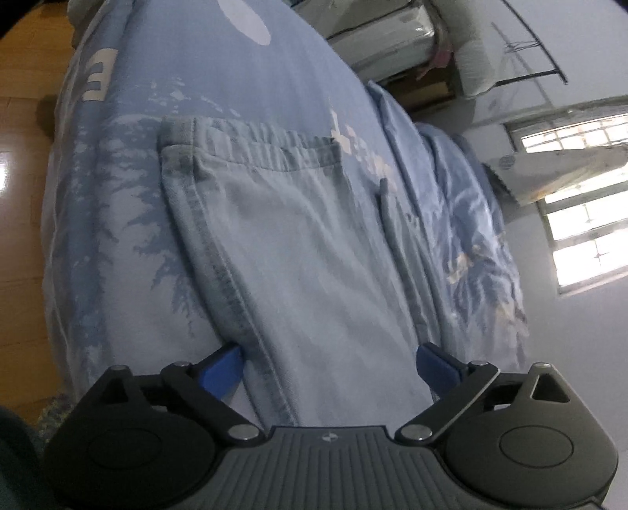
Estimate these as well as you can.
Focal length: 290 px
Determine the distance from the printed blue bedsheet at column 243, row 75 to pixel column 349, row 291. Use cm. Leave out the unit. -> 22.2
What is the range offset of pixel column 284, row 33 behind pixel column 127, row 272? Use cm. Leave out the unit. -> 19.7
I want the one farther from the camera, pixel column 284, row 255 or pixel column 494, row 103. -> pixel column 494, row 103
How much distance lies between pixel column 284, row 255 and pixel column 509, row 200, point to point? Use cm. Leave out the unit. -> 139.1
Determine whether pixel column 349, row 291 is positioned at a distance of less than 10cm from the camera. Reply YES or NO. -> NO
